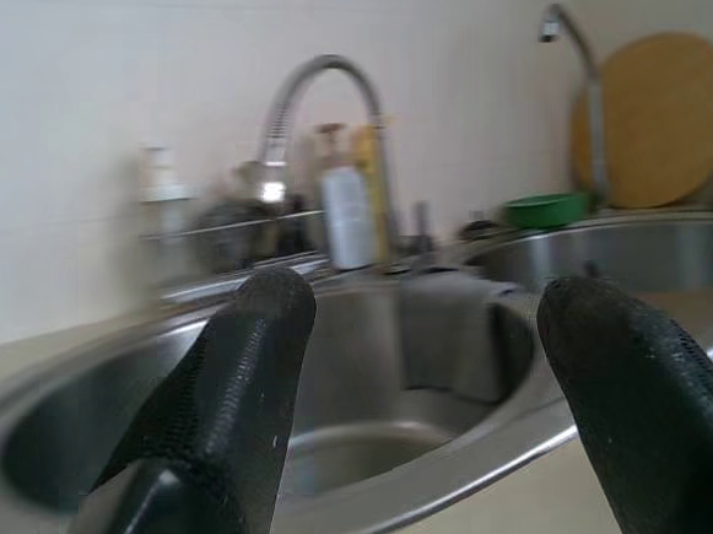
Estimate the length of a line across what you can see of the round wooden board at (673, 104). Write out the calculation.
Actual size ≈ 29.3 cm
Edge pixels: (670, 32), (678, 201)
Size in pixels = √((678 − 670)² + (201 − 32)²) = 169 px
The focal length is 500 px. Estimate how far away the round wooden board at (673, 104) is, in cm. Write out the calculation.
Distance = focal length × actual size / size in pixels = 500 × 29.3 / 169 = 86.7 cm
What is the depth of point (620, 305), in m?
0.080
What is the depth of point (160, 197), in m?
0.540
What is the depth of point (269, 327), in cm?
7.3
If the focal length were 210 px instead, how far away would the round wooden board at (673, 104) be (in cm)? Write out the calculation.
Distance = focal length × actual size / size in pixels = 210 × 29.3 / 169 = 36.4 cm
